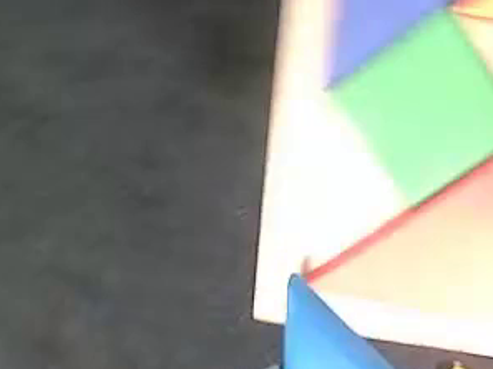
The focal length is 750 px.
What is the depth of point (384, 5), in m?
0.180
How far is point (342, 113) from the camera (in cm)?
19.1
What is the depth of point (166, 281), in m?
0.219
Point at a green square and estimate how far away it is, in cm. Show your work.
Pixel: (430, 112)
Edge pixels: (388, 48), (468, 170)
Size in the image = √((468 - 388)² + (170 - 48)²) = 146 px
Actual size ≈ 3.6 cm
Depth = focal length × actual size / size in the image = 750 × 3.6 / 146 = 18.5 cm
